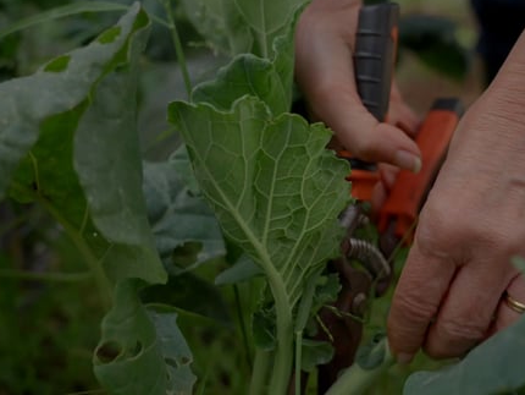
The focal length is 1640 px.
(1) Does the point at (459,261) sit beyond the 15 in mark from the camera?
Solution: Yes.
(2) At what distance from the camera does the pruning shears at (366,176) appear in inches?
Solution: 29.9
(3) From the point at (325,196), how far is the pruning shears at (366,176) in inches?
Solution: 3.5
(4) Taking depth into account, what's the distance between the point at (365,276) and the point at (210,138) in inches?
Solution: 5.0
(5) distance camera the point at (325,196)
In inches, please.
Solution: 26.5
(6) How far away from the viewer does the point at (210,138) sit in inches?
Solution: 25.8
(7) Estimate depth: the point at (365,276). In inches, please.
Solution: 29.4
